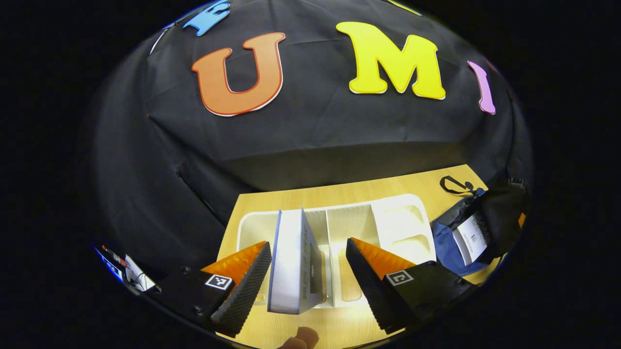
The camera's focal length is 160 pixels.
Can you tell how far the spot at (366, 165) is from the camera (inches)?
Approx. 19.4 in
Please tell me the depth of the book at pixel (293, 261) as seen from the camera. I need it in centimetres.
Approx. 14.4 cm
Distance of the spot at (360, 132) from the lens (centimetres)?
Approx. 41.5 cm
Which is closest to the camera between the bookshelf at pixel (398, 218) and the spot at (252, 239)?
The bookshelf at pixel (398, 218)
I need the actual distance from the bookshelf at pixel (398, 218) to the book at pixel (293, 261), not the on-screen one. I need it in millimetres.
Approx. 198 mm
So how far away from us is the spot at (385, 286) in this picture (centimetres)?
Approx. 5.8 cm
